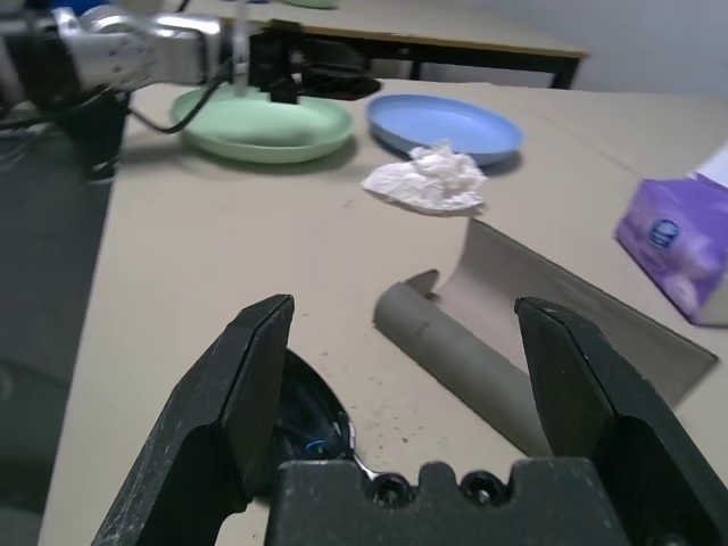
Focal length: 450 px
- What's the camera's distance to the spot at (595, 294) in centimeters?
- Around 25.2 cm.
- What's the camera's distance to the spot at (412, 403) in centimeters?
- Around 23.3 cm.
- What's the camera's distance to the spot at (613, 79) in centimeters?
- Around 171.7 cm.
- What's the camera's distance to the spot at (479, 306) in centimeters?
- Around 30.4 cm.
- What's the camera's distance to the spot at (255, 465) in centimeters?
- Around 9.1 cm.
